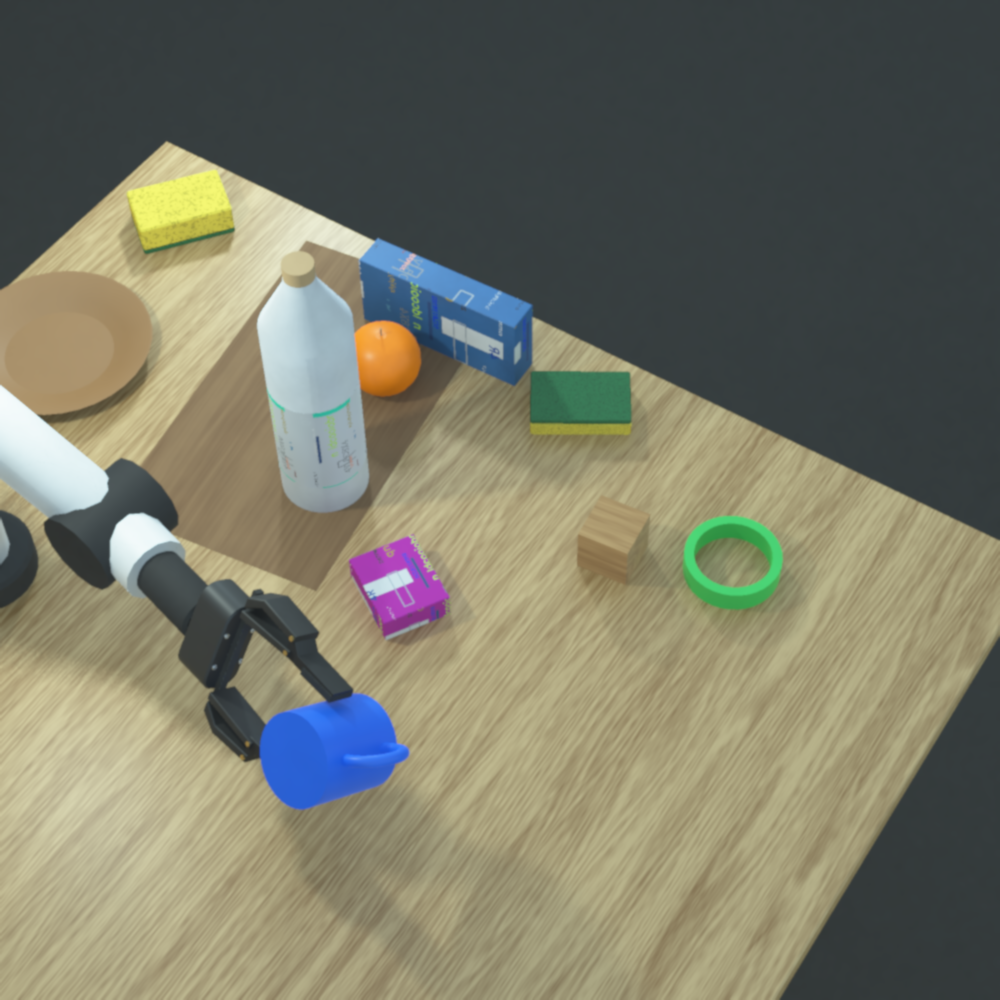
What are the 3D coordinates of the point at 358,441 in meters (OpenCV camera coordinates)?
(-0.138, -0.057, 1.934)

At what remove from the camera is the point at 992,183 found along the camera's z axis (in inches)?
128.67

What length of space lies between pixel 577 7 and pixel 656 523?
181.8 cm

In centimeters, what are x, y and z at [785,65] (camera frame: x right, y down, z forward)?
(49.6, -75.5, 345.0)

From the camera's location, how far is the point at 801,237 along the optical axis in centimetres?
319.8

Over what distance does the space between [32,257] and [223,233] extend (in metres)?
1.07

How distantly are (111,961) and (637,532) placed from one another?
24.56 inches

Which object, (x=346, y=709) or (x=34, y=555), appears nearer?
(x=346, y=709)

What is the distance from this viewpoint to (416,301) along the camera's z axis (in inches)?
81.35

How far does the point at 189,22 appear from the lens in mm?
3536

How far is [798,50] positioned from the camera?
11.395 ft

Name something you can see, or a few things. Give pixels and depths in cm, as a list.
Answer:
- bottle (313,389): 183.4 cm

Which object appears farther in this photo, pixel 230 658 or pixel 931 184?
pixel 931 184

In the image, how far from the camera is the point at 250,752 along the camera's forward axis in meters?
1.67

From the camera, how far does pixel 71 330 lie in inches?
83.91

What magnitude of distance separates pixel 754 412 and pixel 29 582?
1362 millimetres

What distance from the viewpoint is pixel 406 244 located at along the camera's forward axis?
319.8 cm

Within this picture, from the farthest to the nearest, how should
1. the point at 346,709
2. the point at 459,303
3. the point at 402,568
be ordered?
the point at 459,303 → the point at 402,568 → the point at 346,709
